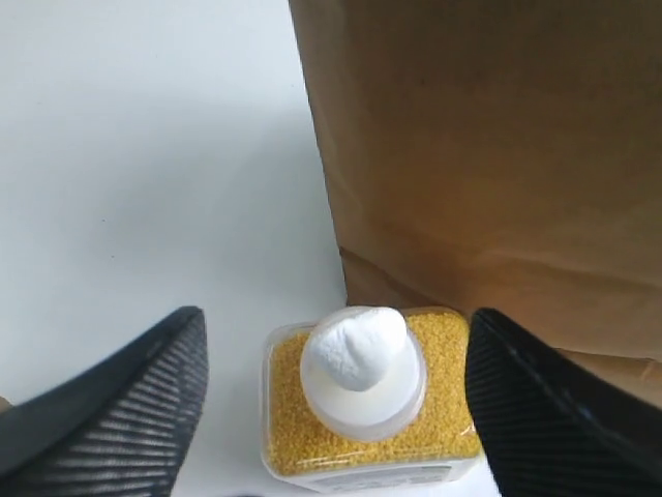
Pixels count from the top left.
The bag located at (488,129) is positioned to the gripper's right.
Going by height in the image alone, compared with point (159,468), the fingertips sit higher.
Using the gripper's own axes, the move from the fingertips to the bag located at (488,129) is 0.043 m right, 0.049 m up and 0.042 m forward.
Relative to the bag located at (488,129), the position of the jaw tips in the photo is lower.
